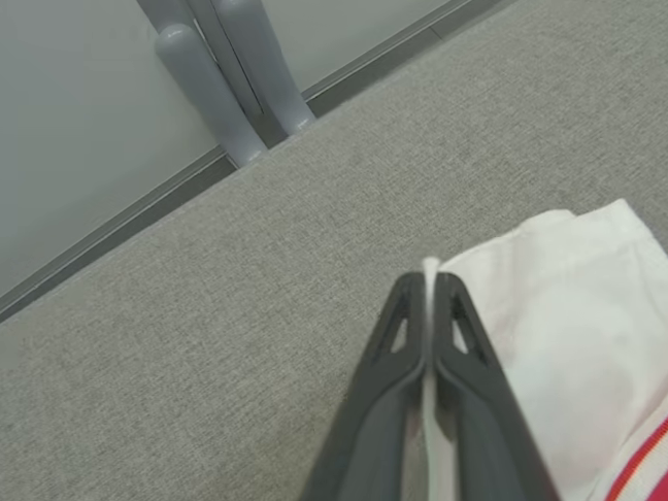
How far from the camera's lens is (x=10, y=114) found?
0.46m

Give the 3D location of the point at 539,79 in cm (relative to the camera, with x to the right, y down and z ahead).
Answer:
(10.3, -8.6, 24.3)

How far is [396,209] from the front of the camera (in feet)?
0.73

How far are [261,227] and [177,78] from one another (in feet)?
1.12

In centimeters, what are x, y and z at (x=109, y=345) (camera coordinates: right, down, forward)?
(-9.1, 4.0, 22.2)

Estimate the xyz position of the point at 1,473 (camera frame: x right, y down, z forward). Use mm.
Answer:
(-126, 85, 206)

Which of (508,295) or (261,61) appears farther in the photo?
(261,61)

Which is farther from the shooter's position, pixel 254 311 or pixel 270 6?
pixel 270 6

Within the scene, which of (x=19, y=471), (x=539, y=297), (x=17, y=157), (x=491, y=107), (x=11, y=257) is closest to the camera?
(x=539, y=297)

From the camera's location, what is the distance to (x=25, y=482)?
0.662 ft

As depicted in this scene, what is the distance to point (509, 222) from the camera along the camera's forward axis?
205 millimetres

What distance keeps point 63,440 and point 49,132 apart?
36.4 centimetres

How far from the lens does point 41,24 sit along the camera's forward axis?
1.366ft

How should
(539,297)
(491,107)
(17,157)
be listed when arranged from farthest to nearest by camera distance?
(17,157)
(491,107)
(539,297)

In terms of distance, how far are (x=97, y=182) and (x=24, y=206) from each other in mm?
68

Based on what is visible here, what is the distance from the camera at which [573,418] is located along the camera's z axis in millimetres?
143

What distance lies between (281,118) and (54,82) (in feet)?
0.74

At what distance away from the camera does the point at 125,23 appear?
0.45 m

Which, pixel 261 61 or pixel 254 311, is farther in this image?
pixel 261 61

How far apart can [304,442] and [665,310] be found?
0.436 ft

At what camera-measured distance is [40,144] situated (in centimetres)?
49.2

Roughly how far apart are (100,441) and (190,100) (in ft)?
1.36

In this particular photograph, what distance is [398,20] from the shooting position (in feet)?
2.05
